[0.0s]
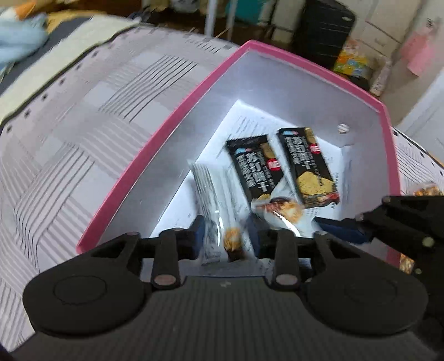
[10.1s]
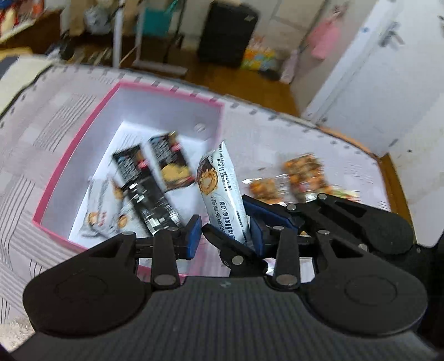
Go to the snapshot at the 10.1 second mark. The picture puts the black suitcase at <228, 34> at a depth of 126.5 centimeters.
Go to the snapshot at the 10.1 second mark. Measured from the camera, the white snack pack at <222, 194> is 15.2 centimeters away.
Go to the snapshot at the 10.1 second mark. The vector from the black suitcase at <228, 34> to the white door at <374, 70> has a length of 106.9 centimeters.
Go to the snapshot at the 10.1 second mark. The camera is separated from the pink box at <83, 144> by 26.1 centimeters.
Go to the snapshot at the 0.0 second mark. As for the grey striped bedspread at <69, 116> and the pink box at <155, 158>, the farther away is the grey striped bedspread.
